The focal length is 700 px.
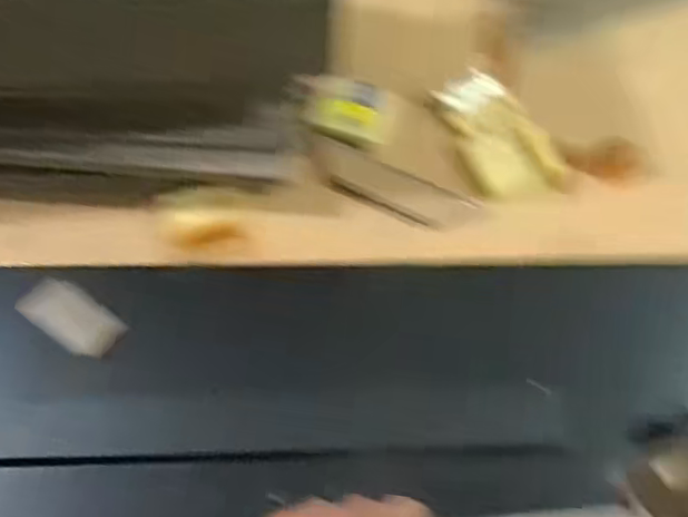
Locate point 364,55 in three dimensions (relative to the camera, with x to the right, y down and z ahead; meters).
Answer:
(0.022, -0.212, 0.730)

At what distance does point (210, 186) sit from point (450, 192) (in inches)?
9.45

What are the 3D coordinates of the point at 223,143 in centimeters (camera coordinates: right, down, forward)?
(-11.6, -11.1, 67.1)

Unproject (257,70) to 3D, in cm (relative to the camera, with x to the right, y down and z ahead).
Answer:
(-8.2, -17.9, 66.5)

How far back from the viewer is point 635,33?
3.025ft

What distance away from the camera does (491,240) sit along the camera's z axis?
0.702 m

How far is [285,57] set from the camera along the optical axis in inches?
26.41

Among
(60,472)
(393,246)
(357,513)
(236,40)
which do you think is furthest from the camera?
(60,472)

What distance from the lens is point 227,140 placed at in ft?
2.205

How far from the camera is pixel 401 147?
0.723 metres

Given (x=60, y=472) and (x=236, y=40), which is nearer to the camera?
(x=236, y=40)

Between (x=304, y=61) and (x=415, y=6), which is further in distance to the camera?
(x=415, y=6)

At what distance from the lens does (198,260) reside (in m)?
0.681

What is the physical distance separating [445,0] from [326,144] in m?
0.228

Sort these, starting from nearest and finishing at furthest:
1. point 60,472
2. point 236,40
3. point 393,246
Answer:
point 236,40, point 393,246, point 60,472

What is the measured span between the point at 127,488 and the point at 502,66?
690 mm

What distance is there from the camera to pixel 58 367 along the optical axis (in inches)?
32.17

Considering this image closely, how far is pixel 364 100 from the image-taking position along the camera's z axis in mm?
726

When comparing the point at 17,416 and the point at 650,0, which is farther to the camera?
the point at 650,0

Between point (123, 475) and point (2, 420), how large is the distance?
0.178 m

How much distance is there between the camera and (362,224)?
2.345 ft

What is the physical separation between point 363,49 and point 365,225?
185 millimetres

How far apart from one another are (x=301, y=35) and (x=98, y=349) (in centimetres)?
34.6
